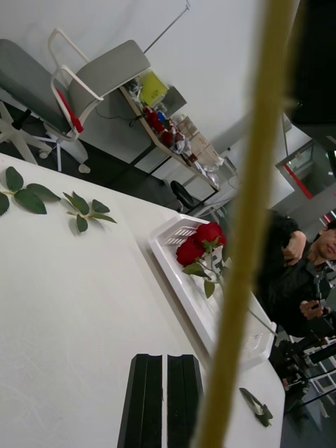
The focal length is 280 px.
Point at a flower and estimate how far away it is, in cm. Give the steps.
Location: (189, 250)
Edges: (177, 258), (198, 244)
Span in the image = sqrt((198 - 177)^2 + (258 - 244)^2) = 25 px
Real span: about 7.0 cm
Distance = focal length * real span / span in the image = 280 * 7.0 / 25 = 78.4 cm
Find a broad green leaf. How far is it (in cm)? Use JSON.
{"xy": [14, 180], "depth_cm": 43.6}
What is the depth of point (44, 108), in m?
1.347
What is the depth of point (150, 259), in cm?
67.4
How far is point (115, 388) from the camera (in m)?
0.365
